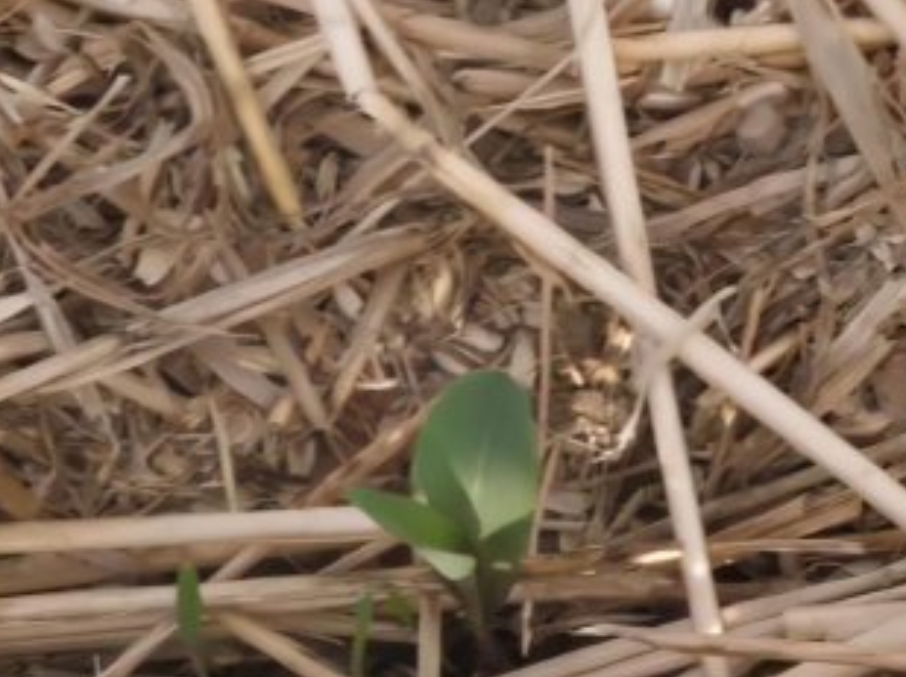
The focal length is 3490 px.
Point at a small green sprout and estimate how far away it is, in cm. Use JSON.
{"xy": [470, 490], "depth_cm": 58.9}
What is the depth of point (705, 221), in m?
0.626
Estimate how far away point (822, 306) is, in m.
0.625
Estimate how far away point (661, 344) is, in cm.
61.0
